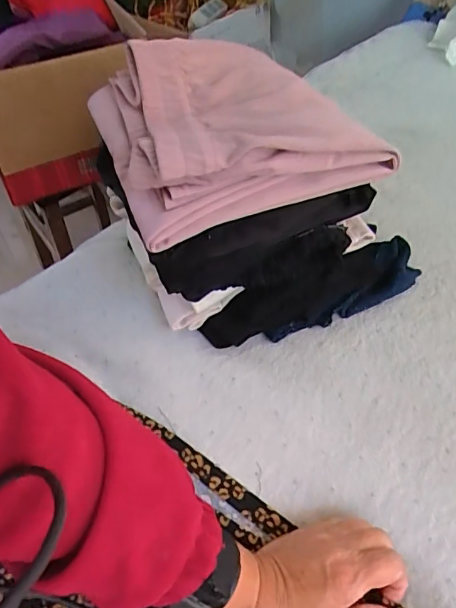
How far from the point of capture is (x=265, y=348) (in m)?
0.512

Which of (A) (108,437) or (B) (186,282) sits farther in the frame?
(B) (186,282)

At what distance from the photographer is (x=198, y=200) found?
0.408m

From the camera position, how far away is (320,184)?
0.425m

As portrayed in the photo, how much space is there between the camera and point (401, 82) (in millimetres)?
880

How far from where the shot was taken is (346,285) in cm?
53.0

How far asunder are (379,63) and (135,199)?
70.6 cm

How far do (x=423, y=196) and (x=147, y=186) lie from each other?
415 millimetres

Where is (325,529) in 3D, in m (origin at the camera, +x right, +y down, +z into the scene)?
(0.078, 0.181, 0.381)

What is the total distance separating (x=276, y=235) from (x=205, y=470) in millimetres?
225

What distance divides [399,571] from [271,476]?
0.405 ft

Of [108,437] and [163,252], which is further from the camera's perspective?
[163,252]

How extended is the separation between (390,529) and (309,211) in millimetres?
285

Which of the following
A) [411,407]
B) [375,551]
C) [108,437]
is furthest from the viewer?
[411,407]

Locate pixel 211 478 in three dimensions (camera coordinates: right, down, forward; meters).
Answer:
(-0.015, 0.153, 0.418)

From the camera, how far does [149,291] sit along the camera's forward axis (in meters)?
0.556

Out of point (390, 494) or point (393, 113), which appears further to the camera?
point (393, 113)

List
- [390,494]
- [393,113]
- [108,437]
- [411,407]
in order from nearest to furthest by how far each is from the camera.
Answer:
[108,437] → [390,494] → [411,407] → [393,113]

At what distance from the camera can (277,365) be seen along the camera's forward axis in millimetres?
490

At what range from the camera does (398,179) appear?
2.238ft

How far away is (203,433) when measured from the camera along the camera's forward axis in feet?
1.467

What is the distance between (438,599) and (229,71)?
0.537 meters

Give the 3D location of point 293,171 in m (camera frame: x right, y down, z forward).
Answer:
(0.057, -0.116, 0.414)
